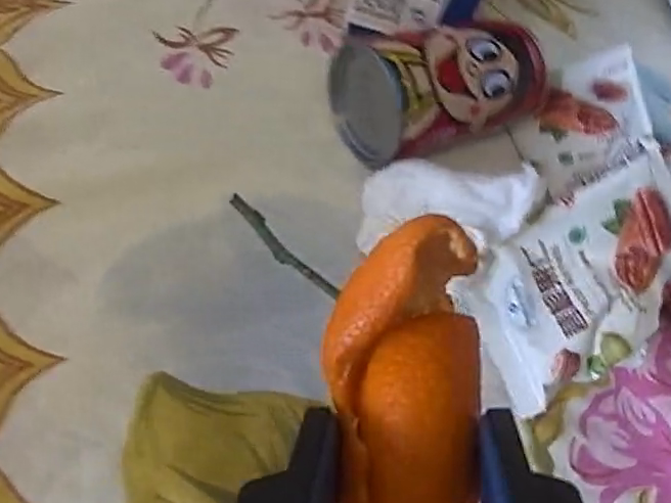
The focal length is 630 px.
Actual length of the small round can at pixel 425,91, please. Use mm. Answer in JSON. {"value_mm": 94}
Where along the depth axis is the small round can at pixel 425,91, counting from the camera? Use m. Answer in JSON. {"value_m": 0.229}
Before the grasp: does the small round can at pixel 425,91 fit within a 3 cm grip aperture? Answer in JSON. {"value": false}
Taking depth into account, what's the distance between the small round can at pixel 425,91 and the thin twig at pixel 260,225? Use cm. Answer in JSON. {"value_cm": 8.0}
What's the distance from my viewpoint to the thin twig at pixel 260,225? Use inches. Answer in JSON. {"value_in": 9.1}
